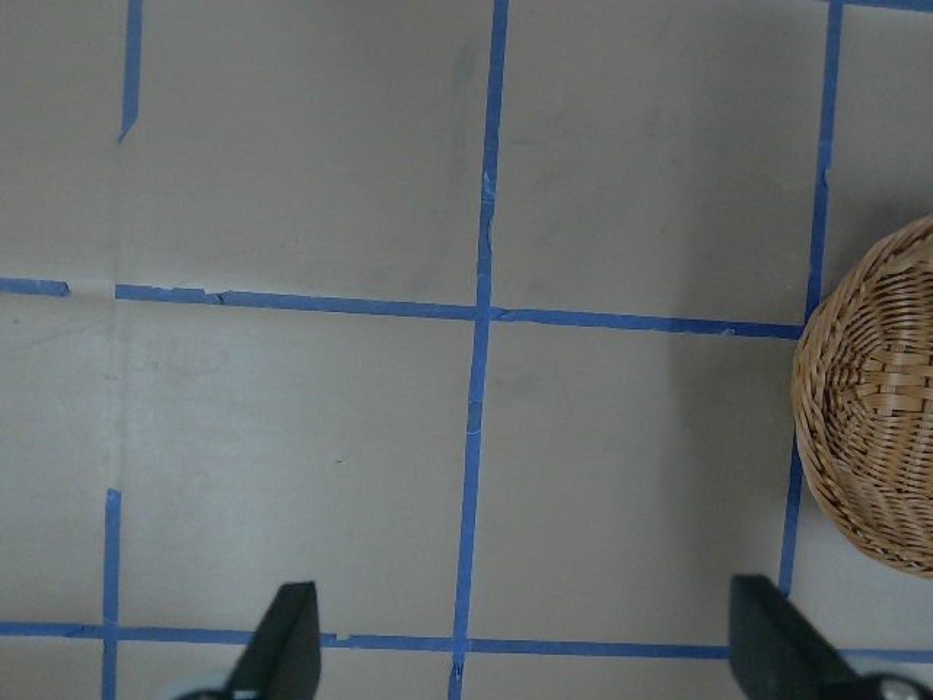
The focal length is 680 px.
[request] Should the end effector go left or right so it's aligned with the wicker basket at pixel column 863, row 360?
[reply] Right
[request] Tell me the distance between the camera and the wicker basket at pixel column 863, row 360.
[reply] 18.8 in
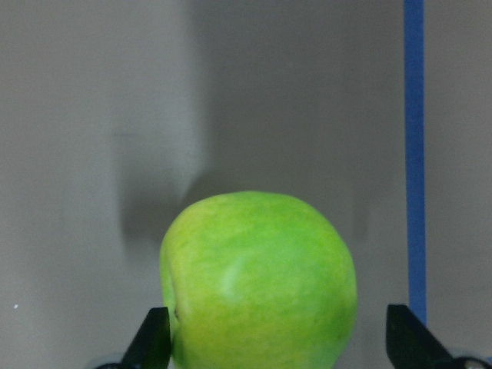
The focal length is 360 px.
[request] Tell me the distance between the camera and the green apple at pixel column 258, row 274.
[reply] 5.5 in
